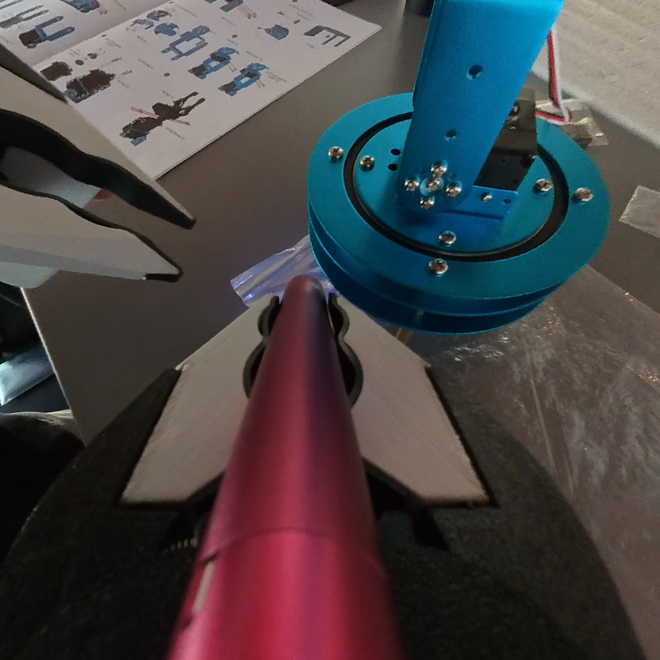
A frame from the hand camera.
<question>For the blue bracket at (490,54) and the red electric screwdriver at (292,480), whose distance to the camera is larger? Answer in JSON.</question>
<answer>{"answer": "blue bracket"}</answer>
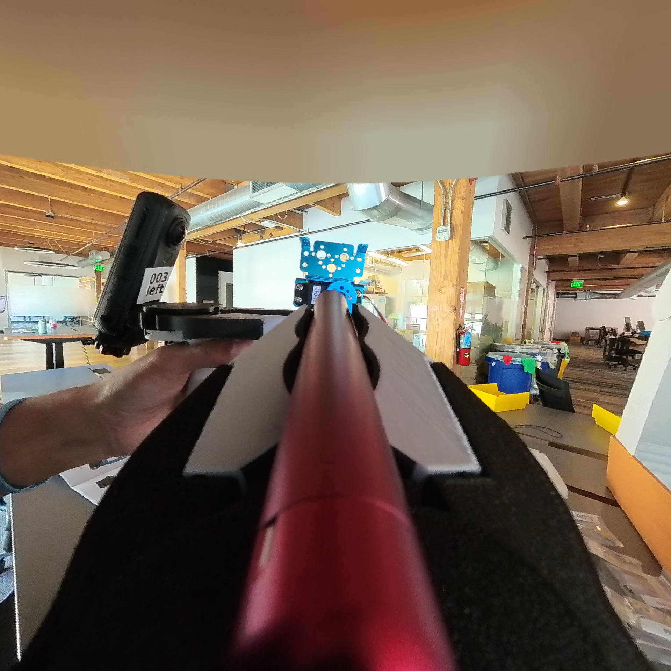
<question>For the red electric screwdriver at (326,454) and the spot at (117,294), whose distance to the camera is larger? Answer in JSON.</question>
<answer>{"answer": "spot at (117,294)"}</answer>
